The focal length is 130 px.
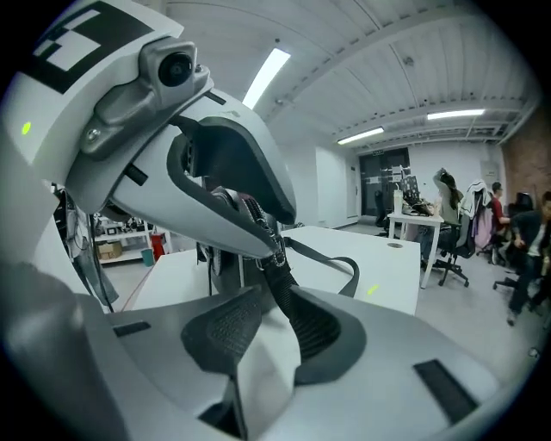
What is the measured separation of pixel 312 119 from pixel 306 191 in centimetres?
181.5

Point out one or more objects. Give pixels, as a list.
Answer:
- zipper (251, 211)

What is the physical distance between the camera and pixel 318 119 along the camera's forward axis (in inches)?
93.24

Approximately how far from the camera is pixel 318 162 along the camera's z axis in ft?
9.883

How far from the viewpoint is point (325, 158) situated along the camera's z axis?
3122mm

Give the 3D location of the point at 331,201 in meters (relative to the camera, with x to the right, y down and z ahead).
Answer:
(1.585, -0.708, 3.394)

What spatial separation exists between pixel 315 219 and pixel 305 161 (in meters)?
1.609

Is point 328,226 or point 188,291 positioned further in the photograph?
point 328,226

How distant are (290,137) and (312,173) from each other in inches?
51.10

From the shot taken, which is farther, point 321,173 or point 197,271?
point 321,173

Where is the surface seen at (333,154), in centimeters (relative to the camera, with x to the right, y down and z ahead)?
(171.1, -207.0, 325.0)

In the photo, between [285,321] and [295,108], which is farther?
[295,108]

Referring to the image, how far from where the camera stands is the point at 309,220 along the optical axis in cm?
351.3

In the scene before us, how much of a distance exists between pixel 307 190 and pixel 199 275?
3.440 metres

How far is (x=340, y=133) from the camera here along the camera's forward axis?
2.876 meters

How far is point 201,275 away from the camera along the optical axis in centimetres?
34.8

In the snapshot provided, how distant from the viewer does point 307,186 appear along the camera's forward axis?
337.0cm

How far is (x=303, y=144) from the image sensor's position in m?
3.187
